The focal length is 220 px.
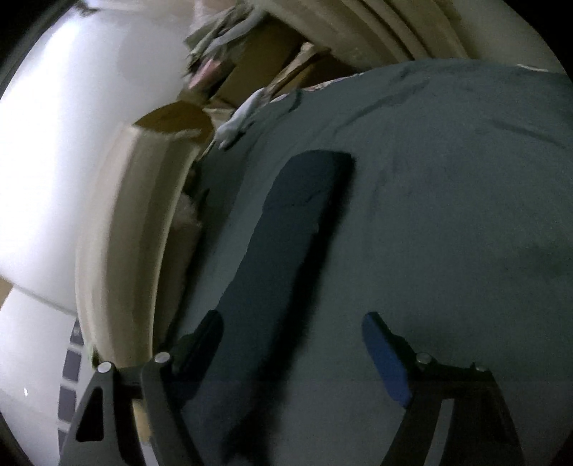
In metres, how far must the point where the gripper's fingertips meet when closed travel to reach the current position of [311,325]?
0.102

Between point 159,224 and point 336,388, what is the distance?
1.514ft

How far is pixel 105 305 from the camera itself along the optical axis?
468mm

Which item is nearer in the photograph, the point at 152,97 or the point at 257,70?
the point at 257,70

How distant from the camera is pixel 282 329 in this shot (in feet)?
0.723

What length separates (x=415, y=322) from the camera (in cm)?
15.2

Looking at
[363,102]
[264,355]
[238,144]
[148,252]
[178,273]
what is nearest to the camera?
[264,355]

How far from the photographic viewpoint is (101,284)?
455 mm

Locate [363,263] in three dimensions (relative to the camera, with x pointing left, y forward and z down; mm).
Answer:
(-74, 212, 10)

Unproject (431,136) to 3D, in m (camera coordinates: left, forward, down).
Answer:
(-0.157, 0.183, -0.131)

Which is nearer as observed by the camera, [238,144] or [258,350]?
[258,350]

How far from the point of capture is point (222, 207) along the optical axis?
568 millimetres

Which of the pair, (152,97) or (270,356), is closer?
(270,356)

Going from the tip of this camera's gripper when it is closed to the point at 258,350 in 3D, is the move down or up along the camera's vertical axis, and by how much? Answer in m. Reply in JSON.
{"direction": "down", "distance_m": 0.064}

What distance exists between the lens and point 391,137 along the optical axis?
22.9 centimetres

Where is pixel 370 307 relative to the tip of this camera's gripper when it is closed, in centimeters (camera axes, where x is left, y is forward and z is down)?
(-7.3, 6.0, 1.2)

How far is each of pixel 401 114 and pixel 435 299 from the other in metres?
0.236

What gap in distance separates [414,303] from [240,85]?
1107mm

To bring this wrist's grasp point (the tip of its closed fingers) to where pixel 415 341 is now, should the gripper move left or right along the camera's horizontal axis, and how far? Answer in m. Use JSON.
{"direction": "right", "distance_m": 0.100}

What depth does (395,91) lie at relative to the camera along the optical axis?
238mm

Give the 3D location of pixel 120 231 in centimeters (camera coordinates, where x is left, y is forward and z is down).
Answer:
(40.3, 41.3, -5.3)

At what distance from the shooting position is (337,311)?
0.693 ft

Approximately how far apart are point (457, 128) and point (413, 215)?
0.121 m

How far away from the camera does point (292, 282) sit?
0.771 feet

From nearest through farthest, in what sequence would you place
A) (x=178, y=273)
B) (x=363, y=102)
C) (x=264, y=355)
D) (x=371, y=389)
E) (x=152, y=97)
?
(x=371, y=389), (x=264, y=355), (x=363, y=102), (x=178, y=273), (x=152, y=97)

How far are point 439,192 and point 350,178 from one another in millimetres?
123

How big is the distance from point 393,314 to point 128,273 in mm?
566
